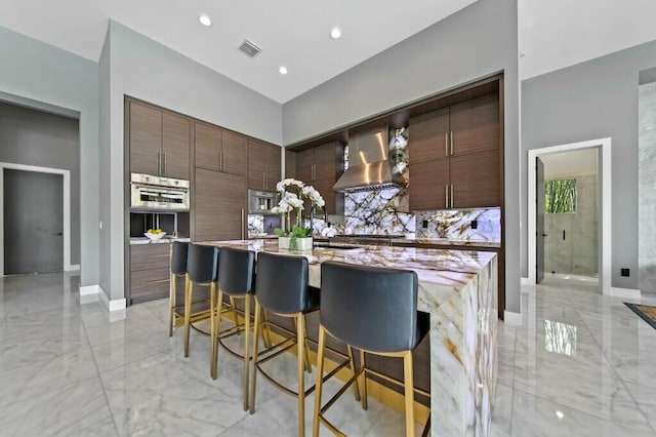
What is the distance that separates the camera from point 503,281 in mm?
2586

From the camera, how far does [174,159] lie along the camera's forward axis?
11.5ft

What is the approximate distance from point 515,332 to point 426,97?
272cm

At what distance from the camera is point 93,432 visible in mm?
1233

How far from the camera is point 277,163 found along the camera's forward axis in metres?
5.00

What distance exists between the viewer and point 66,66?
11.3ft

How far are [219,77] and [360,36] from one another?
2.32m

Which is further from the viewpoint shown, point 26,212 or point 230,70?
point 26,212

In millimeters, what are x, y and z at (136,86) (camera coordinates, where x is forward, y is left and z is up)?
(3146, 2425, 1671)

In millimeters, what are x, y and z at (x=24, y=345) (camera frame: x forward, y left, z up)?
(2102, 2575, -1072)

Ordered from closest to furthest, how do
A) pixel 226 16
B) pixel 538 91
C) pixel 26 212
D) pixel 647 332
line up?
pixel 647 332 < pixel 226 16 < pixel 538 91 < pixel 26 212

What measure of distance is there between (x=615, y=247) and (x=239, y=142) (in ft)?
19.7

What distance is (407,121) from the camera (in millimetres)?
3713

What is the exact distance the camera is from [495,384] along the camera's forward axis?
157cm

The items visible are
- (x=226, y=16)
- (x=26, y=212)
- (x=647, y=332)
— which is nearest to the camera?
(x=647, y=332)

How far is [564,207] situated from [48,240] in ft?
37.2

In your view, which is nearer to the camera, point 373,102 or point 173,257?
point 173,257

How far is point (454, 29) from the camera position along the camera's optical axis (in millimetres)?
2811

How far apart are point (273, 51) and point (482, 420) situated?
430 cm

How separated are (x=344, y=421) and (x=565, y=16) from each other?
183 inches

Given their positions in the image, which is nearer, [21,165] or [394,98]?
[394,98]

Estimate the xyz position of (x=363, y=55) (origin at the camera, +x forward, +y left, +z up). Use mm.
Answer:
(3584, -511, 2347)

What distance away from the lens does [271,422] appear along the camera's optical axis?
1.31 meters
